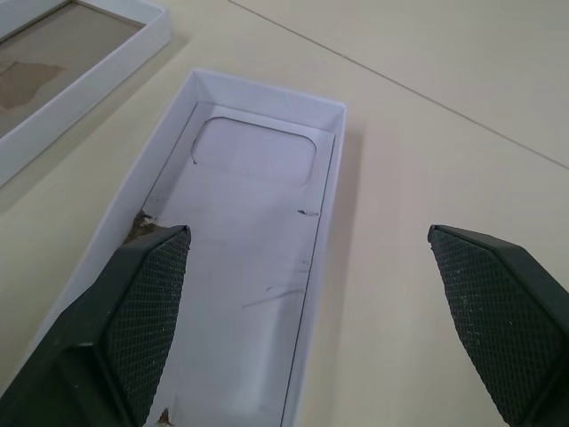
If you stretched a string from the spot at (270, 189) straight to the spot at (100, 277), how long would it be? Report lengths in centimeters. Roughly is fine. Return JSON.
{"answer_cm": 14}

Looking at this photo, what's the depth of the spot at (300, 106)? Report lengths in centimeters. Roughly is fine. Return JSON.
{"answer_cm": 23}

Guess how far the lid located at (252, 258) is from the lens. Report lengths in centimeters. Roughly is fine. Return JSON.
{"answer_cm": 18}

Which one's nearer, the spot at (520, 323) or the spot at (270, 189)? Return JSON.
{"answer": "spot at (520, 323)"}

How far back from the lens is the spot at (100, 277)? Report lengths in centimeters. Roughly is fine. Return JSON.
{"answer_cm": 7}

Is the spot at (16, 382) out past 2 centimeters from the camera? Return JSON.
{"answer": true}

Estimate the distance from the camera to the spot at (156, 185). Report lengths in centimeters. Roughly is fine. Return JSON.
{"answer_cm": 20}

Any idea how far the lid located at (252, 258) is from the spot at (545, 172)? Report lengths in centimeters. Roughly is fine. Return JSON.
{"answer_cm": 22}

